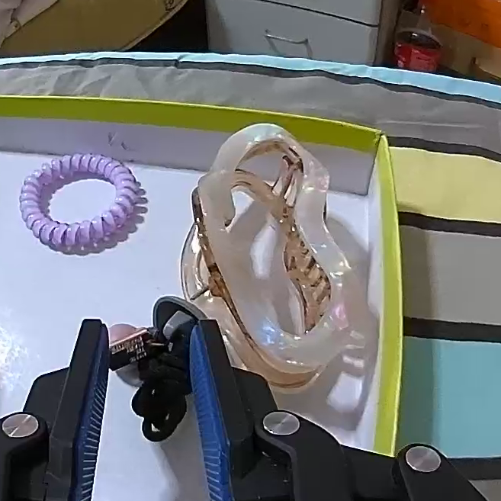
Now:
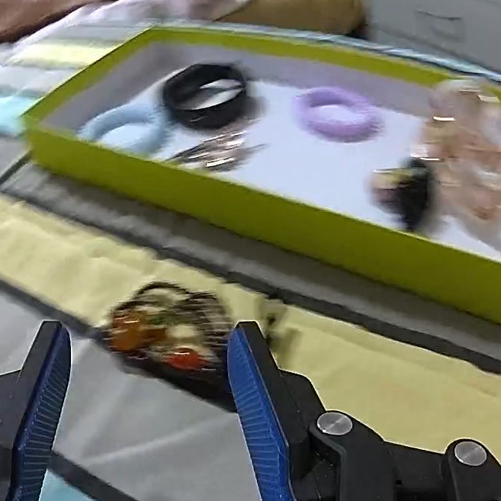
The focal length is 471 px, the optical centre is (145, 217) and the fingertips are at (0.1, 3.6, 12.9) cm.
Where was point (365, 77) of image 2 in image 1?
[128, 128]
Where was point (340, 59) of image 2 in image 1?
[90, 108]
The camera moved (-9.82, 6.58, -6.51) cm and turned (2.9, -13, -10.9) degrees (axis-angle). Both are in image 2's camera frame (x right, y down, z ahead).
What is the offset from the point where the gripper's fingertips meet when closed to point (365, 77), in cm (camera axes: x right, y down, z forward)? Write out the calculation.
Match in image 1: (128, 128)
Lens distortion: too large to triangulate
Depth ~ 27.1 cm
Right of the camera ~ 14.2 cm
Down from the camera ~ -9.1 cm
From the fingertips = (right, down, depth) - fingertips = (14.2, -9.1, 27.1) - (0.1, 3.6, 12.9) = (14.1, -12.7, 14.2) cm
Between the fingers? no
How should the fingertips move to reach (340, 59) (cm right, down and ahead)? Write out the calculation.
Match in image 1: (90, 108)
Lens distortion: too large to triangulate
Depth ~ 27.5 cm
Right of the camera ~ 12.7 cm
Down from the camera ~ -10.3 cm
From the fingertips = (right, down, depth) - fingertips = (12.7, -10.3, 27.5) - (0.1, 3.6, 12.9) = (12.6, -13.9, 14.6) cm
Between the fingers? no
